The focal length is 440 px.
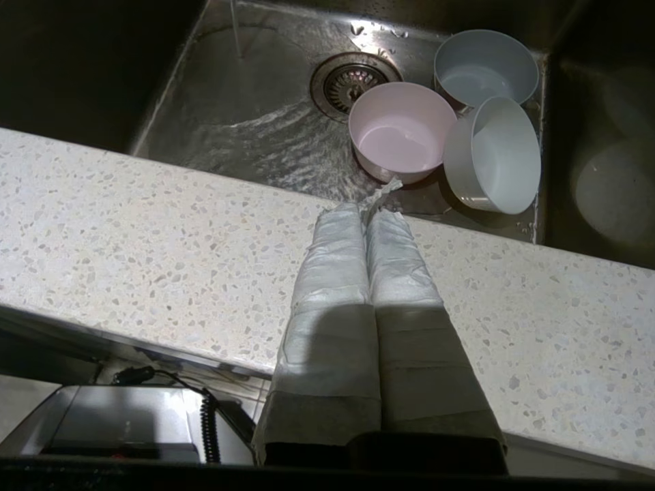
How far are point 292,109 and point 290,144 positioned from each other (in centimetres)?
5.1

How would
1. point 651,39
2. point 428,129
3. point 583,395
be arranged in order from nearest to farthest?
point 583,395
point 651,39
point 428,129

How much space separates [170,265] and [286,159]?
0.316 m

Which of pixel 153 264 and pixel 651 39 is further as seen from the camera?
pixel 651 39

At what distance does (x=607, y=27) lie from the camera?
1.422 feet

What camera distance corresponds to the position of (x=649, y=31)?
36.6 cm

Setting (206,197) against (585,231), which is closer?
(206,197)

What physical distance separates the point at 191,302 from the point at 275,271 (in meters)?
0.044

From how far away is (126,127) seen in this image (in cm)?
49.1

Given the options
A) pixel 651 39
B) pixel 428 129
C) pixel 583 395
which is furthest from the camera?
pixel 428 129

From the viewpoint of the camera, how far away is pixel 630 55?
15.14 inches

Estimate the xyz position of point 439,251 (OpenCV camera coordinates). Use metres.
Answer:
(0.057, 0.003, 0.227)

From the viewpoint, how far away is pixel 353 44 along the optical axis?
22.60 inches

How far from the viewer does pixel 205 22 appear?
589 millimetres

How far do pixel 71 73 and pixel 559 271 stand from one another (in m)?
0.427

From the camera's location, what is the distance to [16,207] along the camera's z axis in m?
0.231

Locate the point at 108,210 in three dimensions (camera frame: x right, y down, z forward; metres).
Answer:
(-0.117, -0.019, 0.231)

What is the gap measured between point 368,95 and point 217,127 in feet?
0.603

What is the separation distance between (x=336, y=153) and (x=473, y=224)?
0.575ft

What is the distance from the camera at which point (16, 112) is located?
345mm

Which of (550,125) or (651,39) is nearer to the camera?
(651,39)

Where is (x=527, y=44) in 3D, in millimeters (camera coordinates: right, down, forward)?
(247, -249, 547)

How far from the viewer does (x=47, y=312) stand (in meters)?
0.211
